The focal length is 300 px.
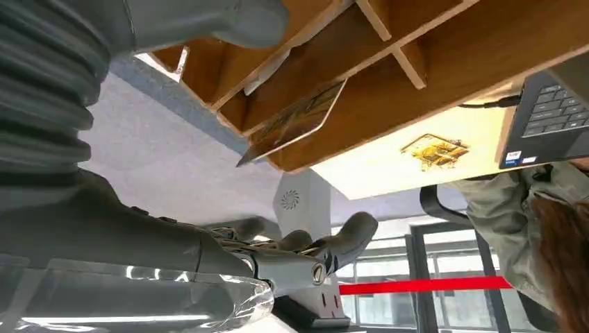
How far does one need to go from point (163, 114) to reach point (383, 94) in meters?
1.708

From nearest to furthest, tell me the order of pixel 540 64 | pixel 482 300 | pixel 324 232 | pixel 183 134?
pixel 540 64 < pixel 324 232 < pixel 183 134 < pixel 482 300

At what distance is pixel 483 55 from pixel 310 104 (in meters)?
0.076

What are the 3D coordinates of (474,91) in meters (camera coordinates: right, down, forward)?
(0.073, -0.032, 0.121)

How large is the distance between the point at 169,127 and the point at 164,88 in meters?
0.355

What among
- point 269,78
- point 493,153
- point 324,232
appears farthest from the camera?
point 324,232

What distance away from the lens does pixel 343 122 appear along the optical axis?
16.8 cm

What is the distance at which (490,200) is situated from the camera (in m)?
0.686

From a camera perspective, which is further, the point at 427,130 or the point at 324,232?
the point at 324,232

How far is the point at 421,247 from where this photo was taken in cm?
330.2

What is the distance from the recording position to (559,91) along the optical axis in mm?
299

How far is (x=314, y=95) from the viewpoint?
0.152 metres

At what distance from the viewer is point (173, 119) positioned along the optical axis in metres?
1.694

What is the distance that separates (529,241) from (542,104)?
458 millimetres

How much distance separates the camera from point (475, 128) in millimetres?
388

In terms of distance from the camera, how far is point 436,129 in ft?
1.287

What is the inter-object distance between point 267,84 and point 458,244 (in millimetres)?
3640

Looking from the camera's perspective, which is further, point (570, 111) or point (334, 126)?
point (570, 111)

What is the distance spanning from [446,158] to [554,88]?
180 millimetres

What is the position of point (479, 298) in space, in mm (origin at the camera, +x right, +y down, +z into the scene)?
(1742, 1228, 2808)

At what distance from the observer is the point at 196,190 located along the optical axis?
263.1 centimetres

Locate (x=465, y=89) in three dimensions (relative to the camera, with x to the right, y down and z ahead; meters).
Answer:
(0.071, -0.033, 0.124)

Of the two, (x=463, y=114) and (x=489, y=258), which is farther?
(x=489, y=258)
